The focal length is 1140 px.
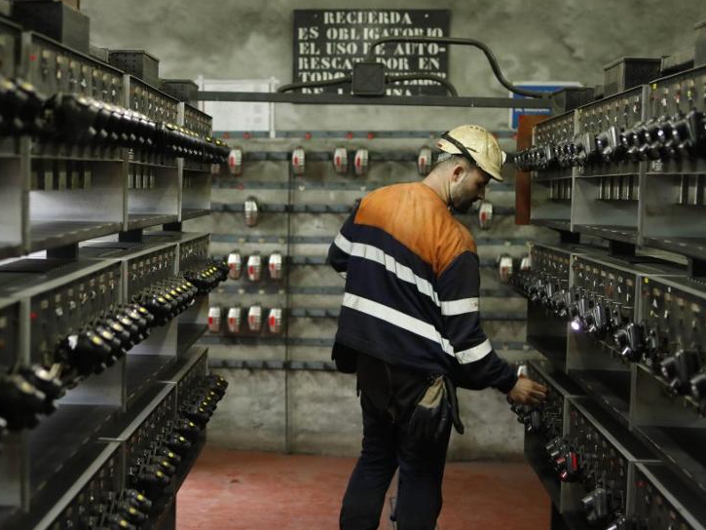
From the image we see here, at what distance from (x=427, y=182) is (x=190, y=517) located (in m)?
2.53

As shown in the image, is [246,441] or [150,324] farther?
[246,441]

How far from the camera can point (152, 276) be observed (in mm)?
4662

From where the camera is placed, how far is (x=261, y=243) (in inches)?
310

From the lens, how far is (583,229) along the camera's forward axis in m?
5.13

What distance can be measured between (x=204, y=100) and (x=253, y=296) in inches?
59.4

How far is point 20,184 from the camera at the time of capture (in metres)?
2.81

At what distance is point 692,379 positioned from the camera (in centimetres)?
305

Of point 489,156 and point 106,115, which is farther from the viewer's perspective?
point 489,156

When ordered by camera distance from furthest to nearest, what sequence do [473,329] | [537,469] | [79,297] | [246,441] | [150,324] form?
[246,441] > [537,469] > [473,329] > [150,324] > [79,297]

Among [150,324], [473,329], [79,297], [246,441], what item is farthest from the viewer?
[246,441]

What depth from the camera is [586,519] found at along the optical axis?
4.59 m

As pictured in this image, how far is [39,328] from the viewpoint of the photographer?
9.64ft

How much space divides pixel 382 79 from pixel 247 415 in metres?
2.68

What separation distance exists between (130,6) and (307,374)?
114 inches

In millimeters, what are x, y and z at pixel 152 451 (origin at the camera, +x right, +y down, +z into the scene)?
(-813, 757, 4569)

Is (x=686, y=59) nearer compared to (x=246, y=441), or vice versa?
(x=686, y=59)

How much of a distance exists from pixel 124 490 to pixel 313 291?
3.98 m

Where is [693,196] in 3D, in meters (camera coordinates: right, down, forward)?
(1.20, -0.24, 4.14)

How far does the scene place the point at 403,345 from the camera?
4.85m

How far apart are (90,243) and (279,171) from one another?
9.74 ft

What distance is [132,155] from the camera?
4.57 meters

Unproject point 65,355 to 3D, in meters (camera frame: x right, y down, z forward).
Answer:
(-0.79, 0.25, 3.10)
